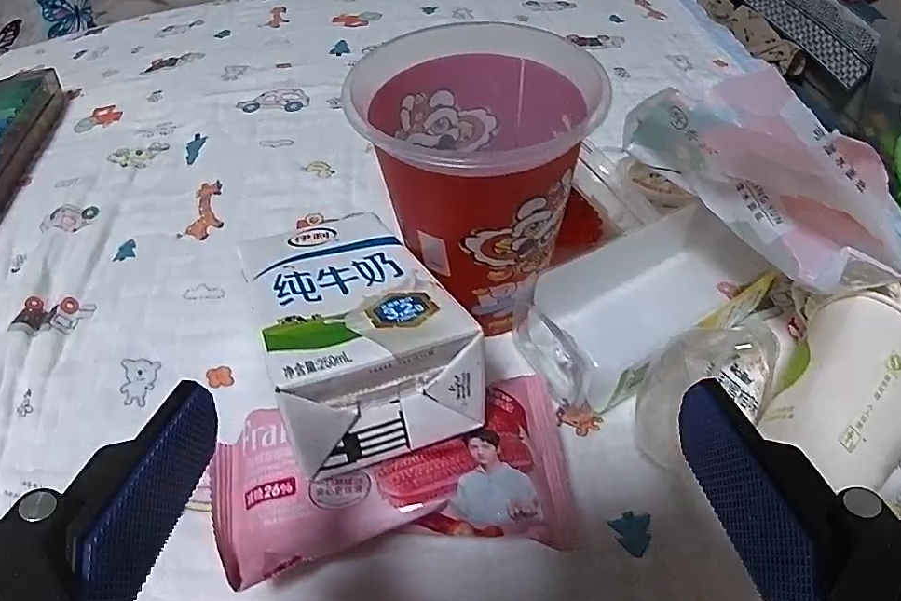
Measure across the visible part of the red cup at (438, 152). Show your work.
Actual size ≈ 8.1 cm
Edge pixels: (346, 116), (568, 203)
Size in pixels = √((568 − 346)² + (203 − 116)²) = 238 px
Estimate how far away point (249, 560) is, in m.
0.15
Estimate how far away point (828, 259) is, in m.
0.18
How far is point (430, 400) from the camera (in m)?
0.17
